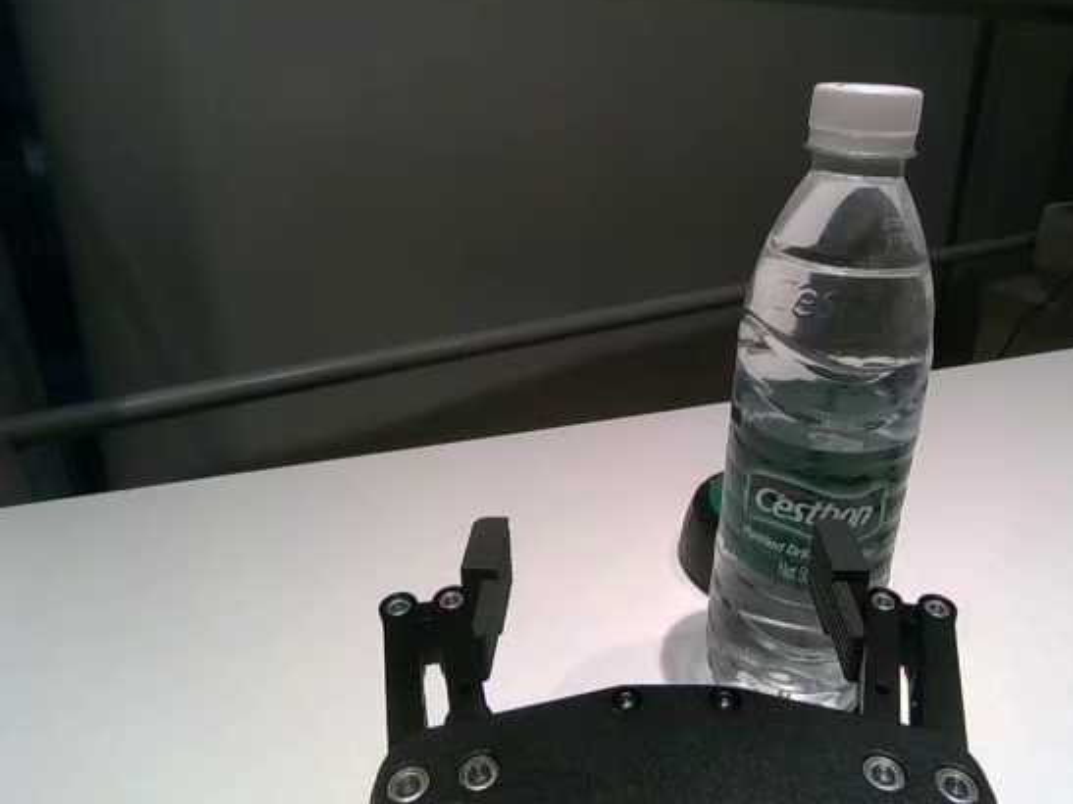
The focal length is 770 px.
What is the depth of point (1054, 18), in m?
1.023
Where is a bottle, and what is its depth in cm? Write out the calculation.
Position in the image: (834, 338)
Opposite edges: (737, 372), (920, 406)
Apparent size = √((920 - 737)² + (406 - 372)²) = 186 px
Real size ≈ 6.0 cm
Distance from the camera = focal length · real size / apparent size = 770 · 6.0 / 186 = 24.8 cm
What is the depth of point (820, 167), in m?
0.240
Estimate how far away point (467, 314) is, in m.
0.939
